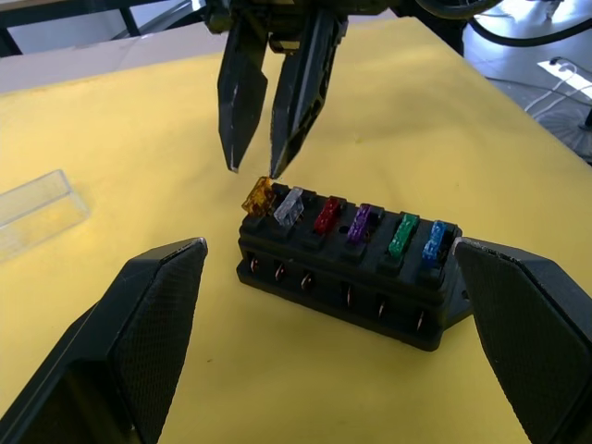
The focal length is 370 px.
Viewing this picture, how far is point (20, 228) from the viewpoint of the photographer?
21.8 cm

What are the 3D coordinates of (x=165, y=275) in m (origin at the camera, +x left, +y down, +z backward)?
(0.027, 0.011, -0.075)

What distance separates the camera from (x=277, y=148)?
0.156m

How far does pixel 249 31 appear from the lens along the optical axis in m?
0.173

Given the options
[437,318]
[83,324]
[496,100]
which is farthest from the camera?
[496,100]

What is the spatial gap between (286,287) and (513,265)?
0.101m

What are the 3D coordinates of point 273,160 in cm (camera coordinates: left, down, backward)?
(0.9, -2.6, -15.9)

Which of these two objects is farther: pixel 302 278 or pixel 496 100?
pixel 496 100

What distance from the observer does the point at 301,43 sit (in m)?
0.154

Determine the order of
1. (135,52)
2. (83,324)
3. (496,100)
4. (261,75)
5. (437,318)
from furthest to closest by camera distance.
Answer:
(135,52) → (496,100) → (261,75) → (437,318) → (83,324)

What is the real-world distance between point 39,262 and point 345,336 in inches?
7.05

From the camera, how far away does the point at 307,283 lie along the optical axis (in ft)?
0.512

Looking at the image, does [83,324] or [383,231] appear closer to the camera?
[83,324]

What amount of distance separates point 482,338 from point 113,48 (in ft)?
2.087

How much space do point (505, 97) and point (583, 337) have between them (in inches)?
10.13

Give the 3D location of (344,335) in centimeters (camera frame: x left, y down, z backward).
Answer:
(-2.1, 4.8, -14.9)

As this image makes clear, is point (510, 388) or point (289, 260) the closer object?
point (510, 388)

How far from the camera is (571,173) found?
0.646ft

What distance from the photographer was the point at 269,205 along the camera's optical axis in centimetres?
16.4

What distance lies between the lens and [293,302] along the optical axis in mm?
164

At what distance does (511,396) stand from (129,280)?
0.083m

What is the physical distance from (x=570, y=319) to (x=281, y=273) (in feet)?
0.377

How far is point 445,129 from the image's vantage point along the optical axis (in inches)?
9.63
